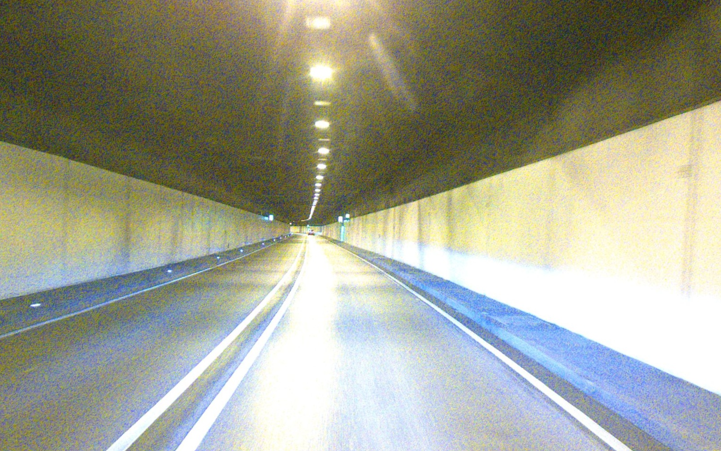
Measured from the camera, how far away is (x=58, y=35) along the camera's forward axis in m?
14.5

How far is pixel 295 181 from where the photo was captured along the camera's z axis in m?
57.0

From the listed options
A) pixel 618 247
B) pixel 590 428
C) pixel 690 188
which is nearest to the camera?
pixel 590 428

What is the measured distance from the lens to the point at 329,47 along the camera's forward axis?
15.0m

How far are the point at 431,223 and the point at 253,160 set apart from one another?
15454 mm

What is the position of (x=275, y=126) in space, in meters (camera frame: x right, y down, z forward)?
(-2.89, -3.21, 26.26)

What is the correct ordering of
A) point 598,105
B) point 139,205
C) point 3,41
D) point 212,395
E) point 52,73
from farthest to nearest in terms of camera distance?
point 139,205 > point 52,73 > point 3,41 > point 598,105 > point 212,395

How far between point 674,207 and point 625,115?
6.09 feet

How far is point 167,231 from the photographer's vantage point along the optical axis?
2803 centimetres

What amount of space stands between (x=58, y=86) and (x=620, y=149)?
39.1 feet

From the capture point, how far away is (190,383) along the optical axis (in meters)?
7.69

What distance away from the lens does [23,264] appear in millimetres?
14846

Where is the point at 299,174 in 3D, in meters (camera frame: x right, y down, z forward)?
(-3.86, -3.10, 48.88)

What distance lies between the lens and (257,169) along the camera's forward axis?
46253 millimetres

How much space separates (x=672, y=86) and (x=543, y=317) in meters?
5.37

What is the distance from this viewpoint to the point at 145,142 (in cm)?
2427

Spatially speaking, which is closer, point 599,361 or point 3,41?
point 599,361

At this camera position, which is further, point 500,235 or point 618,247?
point 500,235

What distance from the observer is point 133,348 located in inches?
393

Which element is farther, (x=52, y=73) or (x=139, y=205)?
(x=139, y=205)

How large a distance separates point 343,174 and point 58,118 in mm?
33002

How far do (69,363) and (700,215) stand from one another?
6.89 metres

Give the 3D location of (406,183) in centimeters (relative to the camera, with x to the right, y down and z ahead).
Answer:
(215, -185, 3574)
